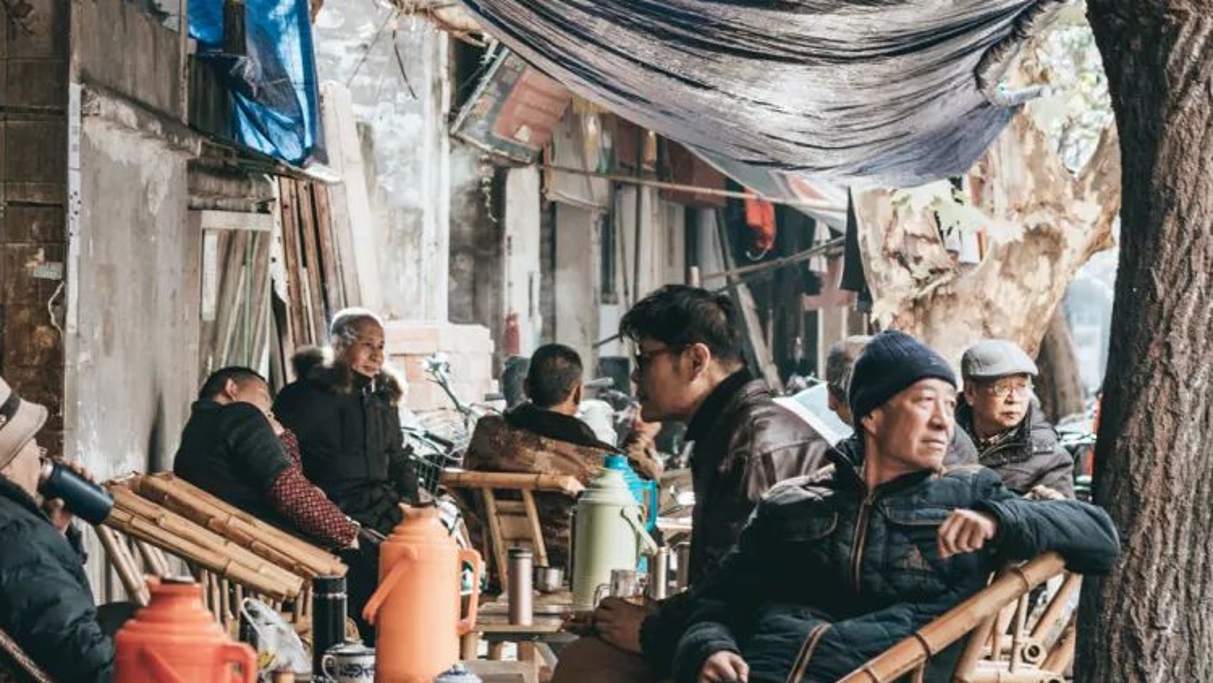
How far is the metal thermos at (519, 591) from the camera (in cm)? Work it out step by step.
Opposite edges: (521, 544), (521, 628)
Actual size across the view: about 33.5 cm
Size in the image = 628 - 544 = 84 px
Focal length: about 2720 px
Depth = focal length * actual size / size in the image = 2720 * 33.5 / 84 = 1084.8 cm
